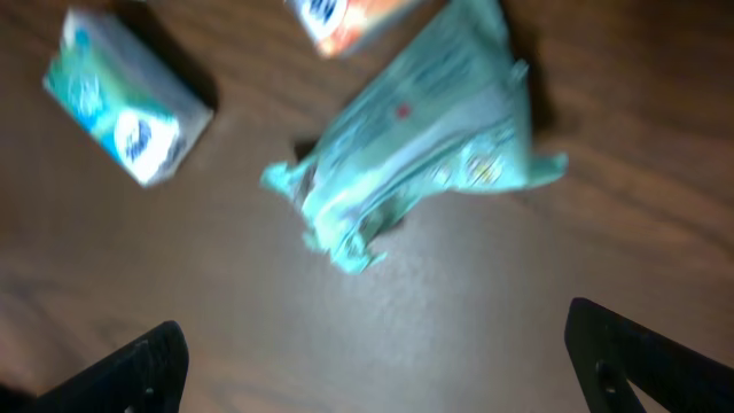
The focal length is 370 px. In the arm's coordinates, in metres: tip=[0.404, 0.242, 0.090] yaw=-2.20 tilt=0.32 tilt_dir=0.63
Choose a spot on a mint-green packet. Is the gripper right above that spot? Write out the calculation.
Mint-green packet: at (429, 137)
Where the gripper would land: (425, 212)
Error right in the image ≈ 0.005 m
Error up in the image ≈ 0.043 m
Image right, in the arm's axes = (cos(yaw), sin(yaw)) = (cos(-2.20), sin(-2.20)) = (-0.589, -0.808)
Image up, in the arm's axes = (-sin(yaw), cos(yaw)) = (0.808, -0.589)
Move = error right * image right + error up * image up = 0.005 * (-0.589, -0.808) + 0.043 * (0.808, -0.589) = (0.032, -0.029) m
Goal = tip + move = (0.404, 0.242) + (0.032, -0.029) = (0.436, 0.213) m
Distance to move = sqrt(0.032^2 + (-0.029)^2) = 0.043 m
Lined up (within 0.02 m)? 0.043 >= 0.02, so no
